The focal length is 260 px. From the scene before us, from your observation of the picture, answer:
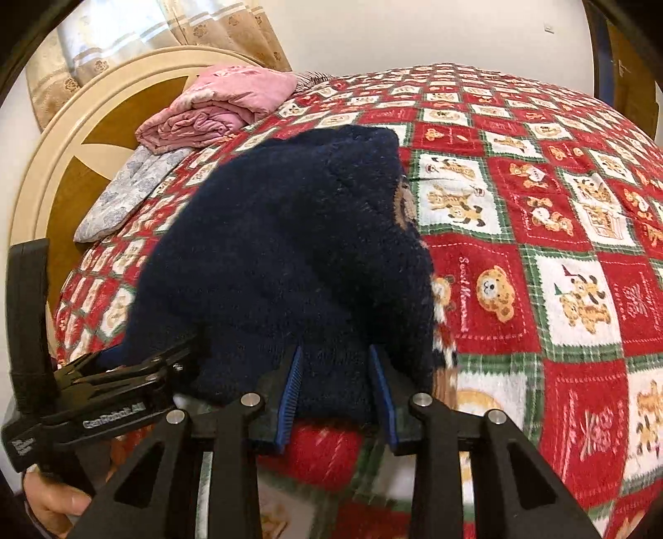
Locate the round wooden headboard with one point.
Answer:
[74,137]

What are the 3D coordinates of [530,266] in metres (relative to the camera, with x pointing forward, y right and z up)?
(0.146, 0.144, 0.014)

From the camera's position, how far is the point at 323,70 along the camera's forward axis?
1.320 m

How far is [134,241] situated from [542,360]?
0.565 m

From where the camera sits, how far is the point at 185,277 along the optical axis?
14.9cm

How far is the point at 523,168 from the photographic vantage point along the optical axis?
21.3 cm

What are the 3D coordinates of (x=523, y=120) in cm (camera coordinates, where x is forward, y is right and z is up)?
(28.9, 34.1, 29.9)

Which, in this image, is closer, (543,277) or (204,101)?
(543,277)

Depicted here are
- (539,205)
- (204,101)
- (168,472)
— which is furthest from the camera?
(204,101)

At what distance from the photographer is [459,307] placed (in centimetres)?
14.3

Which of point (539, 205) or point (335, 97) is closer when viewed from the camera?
point (539, 205)

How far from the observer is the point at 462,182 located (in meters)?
0.219

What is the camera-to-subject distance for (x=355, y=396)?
0.353ft

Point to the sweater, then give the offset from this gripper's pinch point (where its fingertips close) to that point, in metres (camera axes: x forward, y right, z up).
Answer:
(290, 256), offset (0.009, -0.025, 0.052)

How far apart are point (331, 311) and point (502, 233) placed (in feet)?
0.511

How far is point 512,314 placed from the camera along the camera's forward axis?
0.427ft

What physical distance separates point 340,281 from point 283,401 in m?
0.064

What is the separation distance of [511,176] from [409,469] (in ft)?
0.939

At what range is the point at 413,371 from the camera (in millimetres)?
94
